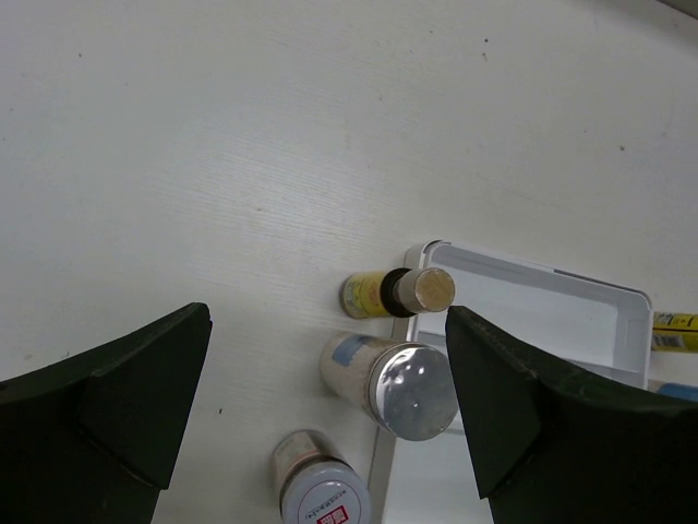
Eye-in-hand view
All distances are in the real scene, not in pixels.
Query: Please give distance of pixel (194, 285) from pixel (374, 233). Use a full sentence.
Result: The distance from pixel (194, 285) to pixel (374, 233) is 17.4 centimeters.
Query: depth of pixel (621, 250)
Use a full sentence.
Result: Pixel (621, 250) has a depth from the camera of 49.7 centimeters.
Query: How far is pixel (510, 111) located from pixel (621, 250)? Use a full sentence.
Result: Going straight from pixel (510, 111) to pixel (621, 250) covers 20.8 centimeters.
